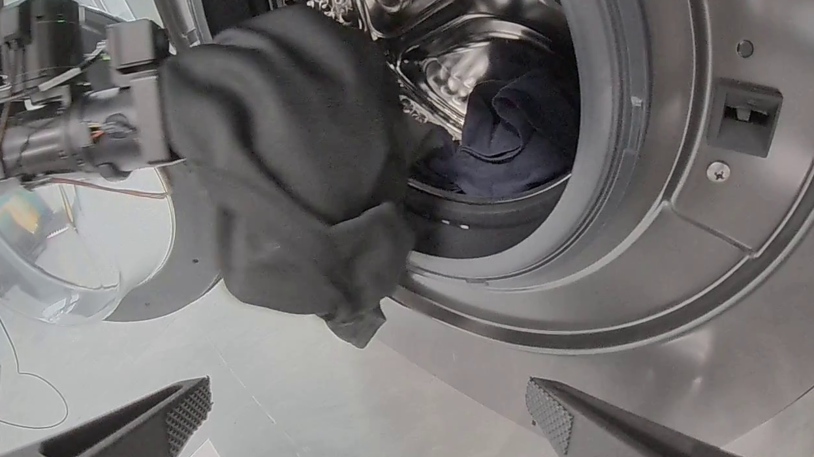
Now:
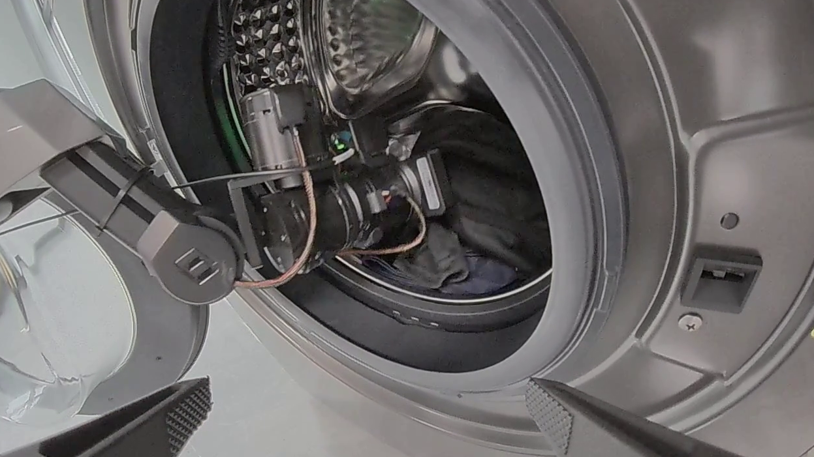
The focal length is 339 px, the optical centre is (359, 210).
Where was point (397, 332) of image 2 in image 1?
[427, 231]
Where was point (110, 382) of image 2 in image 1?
[144, 287]
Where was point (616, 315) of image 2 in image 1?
[644, 168]
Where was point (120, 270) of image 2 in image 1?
[160, 171]
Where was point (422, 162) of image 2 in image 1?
moved
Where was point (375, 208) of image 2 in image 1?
moved
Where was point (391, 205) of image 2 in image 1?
moved
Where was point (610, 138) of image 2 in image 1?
out of view
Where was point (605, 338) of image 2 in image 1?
[634, 196]
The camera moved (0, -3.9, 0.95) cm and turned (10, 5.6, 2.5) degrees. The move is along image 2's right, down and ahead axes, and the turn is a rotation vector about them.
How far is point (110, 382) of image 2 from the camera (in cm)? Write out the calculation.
In image 1: (144, 287)
Lens distortion: too large to triangulate
Depth by eye ≈ 35.5 cm
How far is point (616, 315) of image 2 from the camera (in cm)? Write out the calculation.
In image 1: (644, 168)
Lens distortion: too large to triangulate
Depth by eye ≈ 9.9 cm
